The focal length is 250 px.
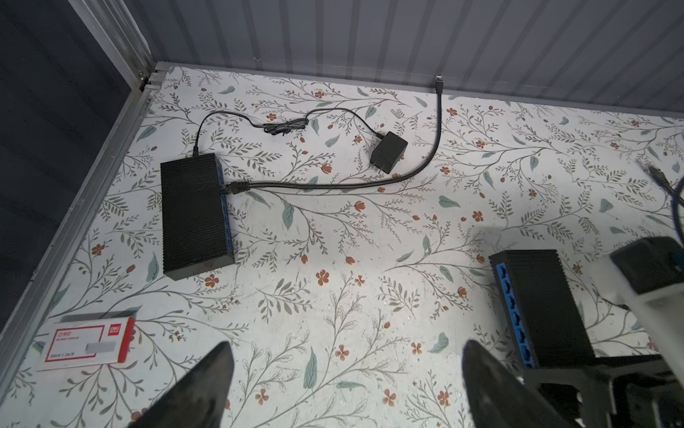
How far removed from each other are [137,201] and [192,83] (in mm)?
213

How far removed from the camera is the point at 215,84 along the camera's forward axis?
0.43m

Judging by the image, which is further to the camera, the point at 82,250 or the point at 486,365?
the point at 82,250

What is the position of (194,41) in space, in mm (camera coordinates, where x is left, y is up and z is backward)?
(256, 282, -446)

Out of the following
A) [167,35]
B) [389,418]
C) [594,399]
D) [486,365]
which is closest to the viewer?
[486,365]

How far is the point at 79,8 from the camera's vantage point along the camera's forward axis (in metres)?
0.37

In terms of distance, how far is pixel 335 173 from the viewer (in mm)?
377

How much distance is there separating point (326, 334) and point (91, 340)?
0.23 m

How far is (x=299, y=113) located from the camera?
16.54 inches

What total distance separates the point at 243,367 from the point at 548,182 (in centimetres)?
49.2

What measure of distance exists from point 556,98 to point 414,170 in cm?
39.7

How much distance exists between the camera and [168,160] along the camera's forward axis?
36.5 centimetres

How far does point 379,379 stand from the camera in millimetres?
271

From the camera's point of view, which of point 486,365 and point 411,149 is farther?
point 411,149

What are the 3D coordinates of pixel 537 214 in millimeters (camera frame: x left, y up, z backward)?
(-292, 0, -373)

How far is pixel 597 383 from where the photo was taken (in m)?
0.17

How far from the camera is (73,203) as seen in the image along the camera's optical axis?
37.7cm
